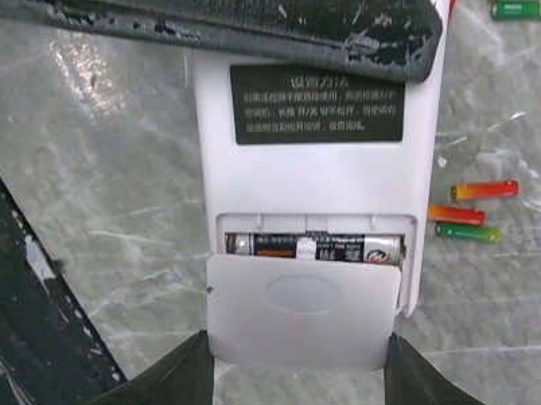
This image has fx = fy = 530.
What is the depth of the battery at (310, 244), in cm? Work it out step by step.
Real size ≈ 4.4 cm
Endpoints: (225, 239), (402, 251)
Size in the image = √((402 − 225)² + (251 − 239)²) = 177 px
Depth = focal length × real size ÷ size in the image = 530 × 4.4 ÷ 177 = 13.2 cm
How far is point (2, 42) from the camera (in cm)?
29.1
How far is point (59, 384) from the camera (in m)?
0.36
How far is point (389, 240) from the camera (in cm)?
13.0
